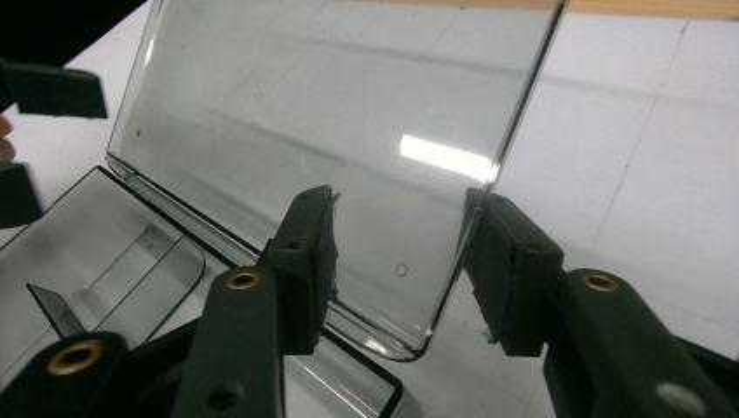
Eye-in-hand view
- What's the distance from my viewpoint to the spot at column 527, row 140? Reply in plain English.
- From the viewpoint of this photo, the spot at column 527, row 140 is 172 millimeters away.
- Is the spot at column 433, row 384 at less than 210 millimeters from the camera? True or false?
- True.
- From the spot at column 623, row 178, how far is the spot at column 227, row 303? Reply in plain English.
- As the crow flies, the spot at column 623, row 178 to the spot at column 227, row 303 is 152 millimeters.
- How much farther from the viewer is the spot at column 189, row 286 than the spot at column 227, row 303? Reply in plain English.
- Relative to the camera, the spot at column 189, row 286 is deeper than the spot at column 227, row 303 by 115 millimeters.
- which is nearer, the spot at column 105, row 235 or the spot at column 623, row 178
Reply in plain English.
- In the depth comparison of the spot at column 105, row 235 and the spot at column 623, row 178, the closer one is the spot at column 623, row 178.
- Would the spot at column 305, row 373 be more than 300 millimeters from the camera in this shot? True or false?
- False.
